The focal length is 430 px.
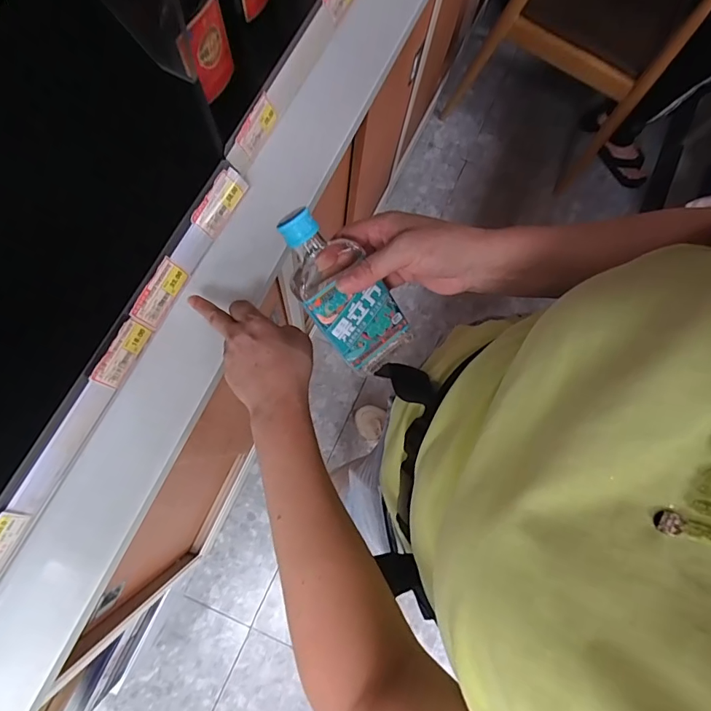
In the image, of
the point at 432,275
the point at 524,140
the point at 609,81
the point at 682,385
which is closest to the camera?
the point at 682,385

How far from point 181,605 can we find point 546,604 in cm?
127.5

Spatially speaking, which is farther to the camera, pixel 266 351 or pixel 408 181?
pixel 408 181

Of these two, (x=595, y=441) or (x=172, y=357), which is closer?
(x=595, y=441)

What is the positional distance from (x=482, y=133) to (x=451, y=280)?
1441mm

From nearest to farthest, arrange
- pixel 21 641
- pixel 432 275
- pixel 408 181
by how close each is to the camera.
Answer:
pixel 432 275 < pixel 21 641 < pixel 408 181

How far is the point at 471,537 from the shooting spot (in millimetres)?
196

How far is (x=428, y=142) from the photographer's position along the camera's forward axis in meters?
1.491

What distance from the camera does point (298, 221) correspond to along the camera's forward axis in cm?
32.6

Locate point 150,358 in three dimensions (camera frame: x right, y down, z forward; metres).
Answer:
(-0.225, 0.003, 0.467)

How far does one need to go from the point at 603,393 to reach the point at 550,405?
23 mm

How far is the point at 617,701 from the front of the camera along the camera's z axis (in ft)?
0.423

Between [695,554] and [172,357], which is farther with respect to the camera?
[172,357]

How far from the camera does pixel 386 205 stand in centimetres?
141.7

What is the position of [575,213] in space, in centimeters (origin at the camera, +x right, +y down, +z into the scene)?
(77.3, -49.8, 149.6)

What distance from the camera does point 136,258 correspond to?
526 mm

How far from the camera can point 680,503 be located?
0.513 feet

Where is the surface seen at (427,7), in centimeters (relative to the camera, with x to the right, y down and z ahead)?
(12.6, -60.9, 74.5)

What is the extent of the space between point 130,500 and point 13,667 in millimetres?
173

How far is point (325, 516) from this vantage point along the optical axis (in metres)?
0.301

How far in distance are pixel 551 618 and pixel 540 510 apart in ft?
0.132

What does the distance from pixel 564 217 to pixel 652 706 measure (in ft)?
5.355

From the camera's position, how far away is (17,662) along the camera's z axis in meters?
0.397
